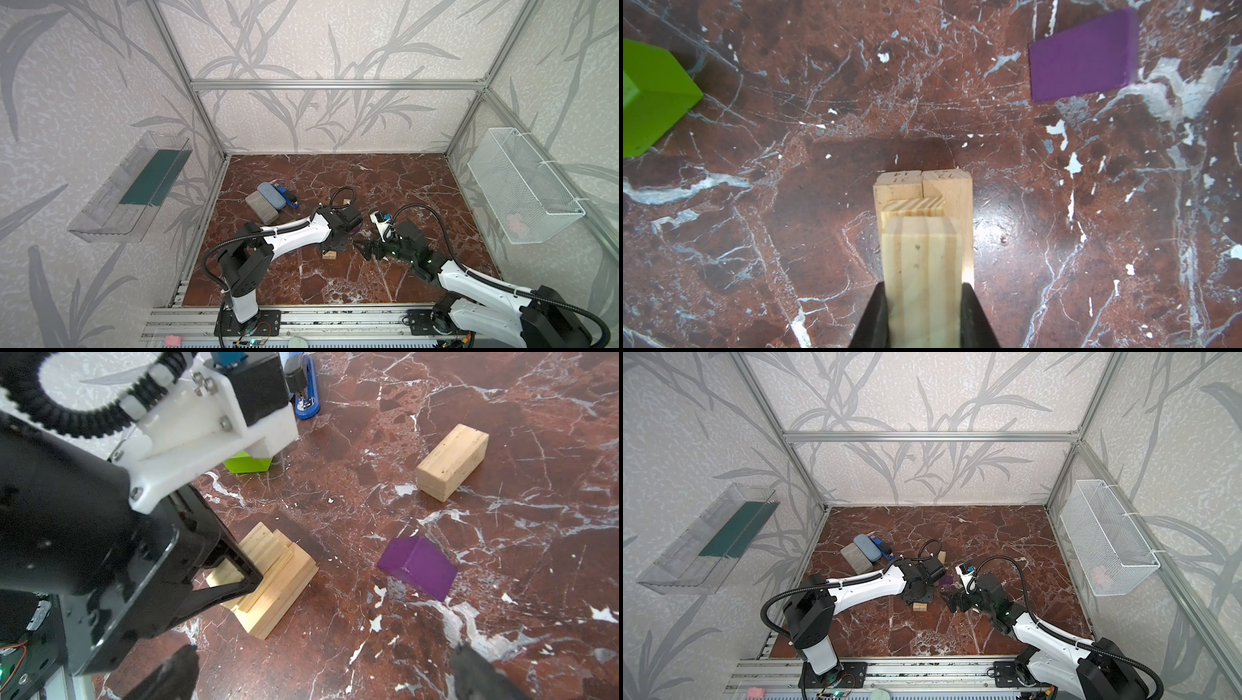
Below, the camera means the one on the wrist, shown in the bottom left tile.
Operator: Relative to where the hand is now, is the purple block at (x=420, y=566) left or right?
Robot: Right.
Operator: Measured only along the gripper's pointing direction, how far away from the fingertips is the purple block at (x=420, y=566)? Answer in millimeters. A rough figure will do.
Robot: Approx. 91 millimeters.
